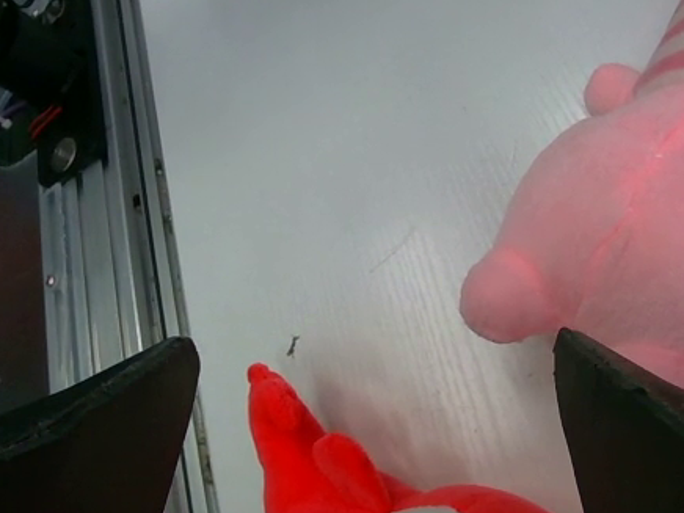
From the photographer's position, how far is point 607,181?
0.211 meters

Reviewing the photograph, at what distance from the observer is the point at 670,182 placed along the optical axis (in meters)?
0.200

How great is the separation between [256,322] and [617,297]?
22.7 centimetres

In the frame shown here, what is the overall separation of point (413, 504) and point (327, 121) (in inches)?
9.50

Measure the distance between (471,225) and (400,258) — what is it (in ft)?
0.138

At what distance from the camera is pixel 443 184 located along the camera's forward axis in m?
0.331

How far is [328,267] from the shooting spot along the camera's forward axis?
35.7cm

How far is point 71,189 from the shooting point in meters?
0.512

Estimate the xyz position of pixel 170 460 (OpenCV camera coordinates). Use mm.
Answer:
(-36, 43, 134)

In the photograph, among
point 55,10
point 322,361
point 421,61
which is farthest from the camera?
point 55,10

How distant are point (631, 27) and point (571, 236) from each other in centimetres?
15.1

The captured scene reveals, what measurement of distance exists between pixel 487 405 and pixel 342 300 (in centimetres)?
10.1

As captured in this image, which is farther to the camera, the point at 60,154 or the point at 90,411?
the point at 60,154

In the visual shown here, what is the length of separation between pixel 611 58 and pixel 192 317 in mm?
286

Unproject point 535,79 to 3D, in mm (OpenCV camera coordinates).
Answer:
(102, -93, 319)

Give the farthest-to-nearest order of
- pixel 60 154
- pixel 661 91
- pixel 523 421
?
pixel 60 154 → pixel 523 421 → pixel 661 91

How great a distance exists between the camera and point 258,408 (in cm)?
28.2

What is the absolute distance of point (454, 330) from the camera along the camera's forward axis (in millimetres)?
304

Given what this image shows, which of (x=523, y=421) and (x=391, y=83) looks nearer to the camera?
(x=523, y=421)

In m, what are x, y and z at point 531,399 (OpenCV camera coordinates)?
(0.086, 0.065, 0.274)

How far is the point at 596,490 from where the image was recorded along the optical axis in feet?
0.371

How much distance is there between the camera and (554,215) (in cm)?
22.0
